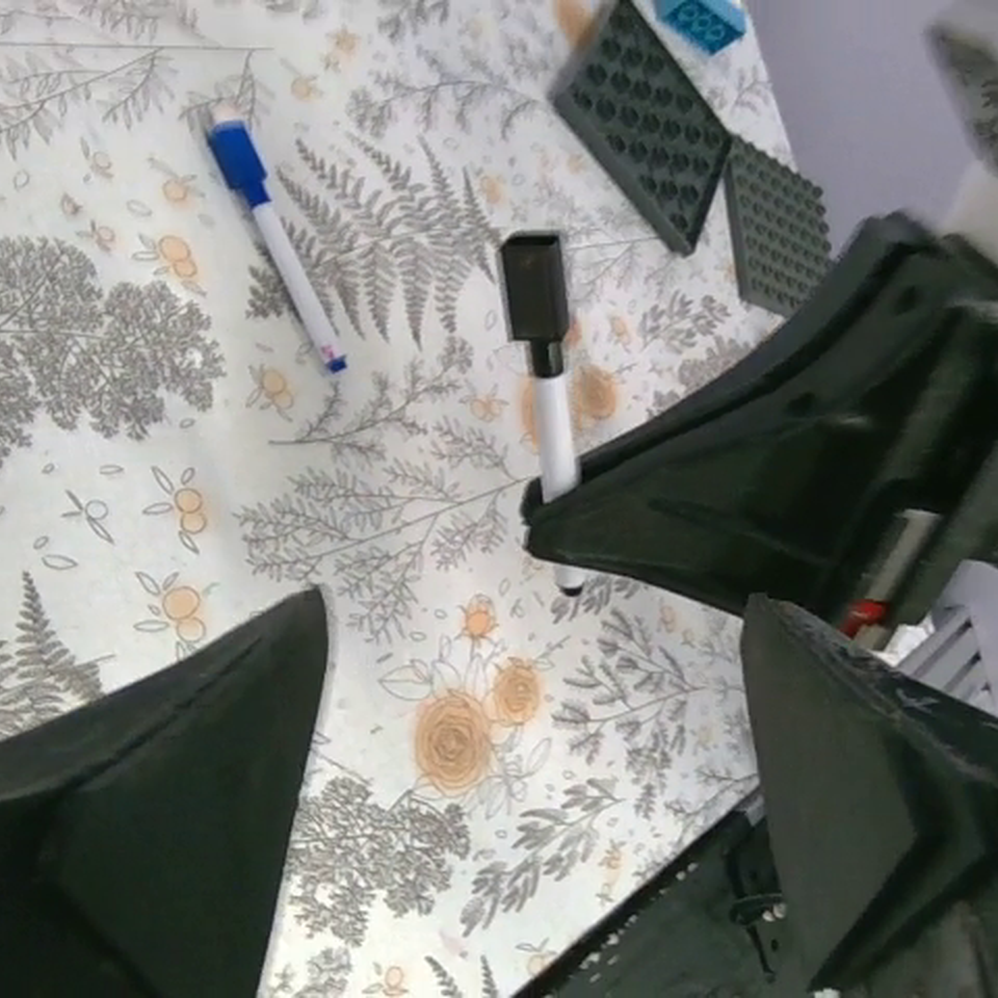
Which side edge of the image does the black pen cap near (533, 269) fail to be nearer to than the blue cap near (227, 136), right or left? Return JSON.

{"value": "left"}

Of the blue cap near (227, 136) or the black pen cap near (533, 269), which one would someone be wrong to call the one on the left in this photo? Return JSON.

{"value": "the black pen cap"}

